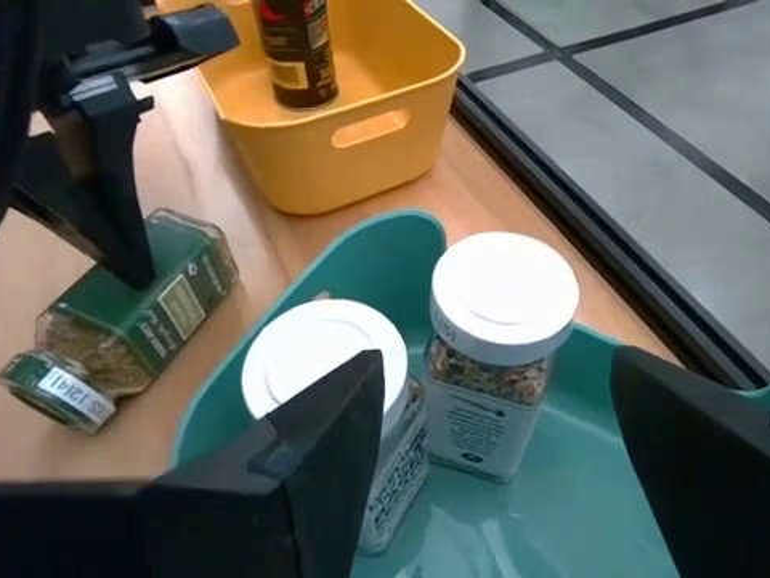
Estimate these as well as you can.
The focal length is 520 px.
Measure how far the teal bin near (x=586, y=490) sits above or below the gripper's centerline in the wrist view. No need to be exact. Answer: down by 111 mm
What distance along the pointing axis separates the jaws from the teal bin near (x=586, y=490)? No need to be exact. Answer: about 88 mm
Determine the left-right offset of the teal bin near (x=586, y=490) from the fingertips. No need to be exact. Answer: right by 53 mm
